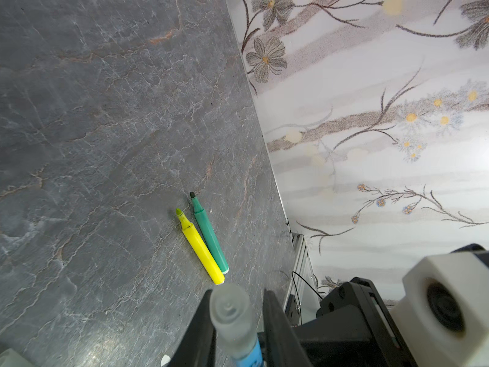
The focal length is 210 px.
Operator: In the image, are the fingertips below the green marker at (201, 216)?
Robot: Yes
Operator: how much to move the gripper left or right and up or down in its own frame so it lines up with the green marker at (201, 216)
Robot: Left by 49 mm / down by 69 mm
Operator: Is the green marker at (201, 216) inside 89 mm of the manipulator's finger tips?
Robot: No
